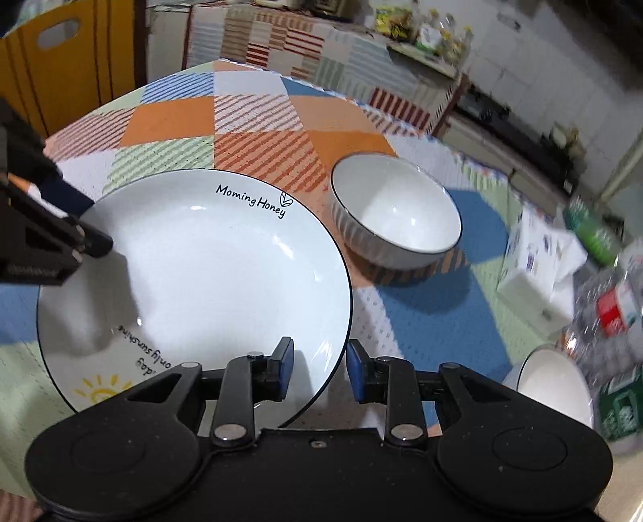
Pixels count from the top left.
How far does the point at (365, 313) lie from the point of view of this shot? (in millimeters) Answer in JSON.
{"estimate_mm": 224}
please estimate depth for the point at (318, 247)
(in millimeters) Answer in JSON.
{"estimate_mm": 186}
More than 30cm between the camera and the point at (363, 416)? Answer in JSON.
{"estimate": false}
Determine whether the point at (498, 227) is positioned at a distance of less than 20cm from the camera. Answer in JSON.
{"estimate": false}
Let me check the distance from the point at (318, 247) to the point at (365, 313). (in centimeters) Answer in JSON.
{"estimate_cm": 6.8}
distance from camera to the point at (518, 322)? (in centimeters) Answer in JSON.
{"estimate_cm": 25.8}
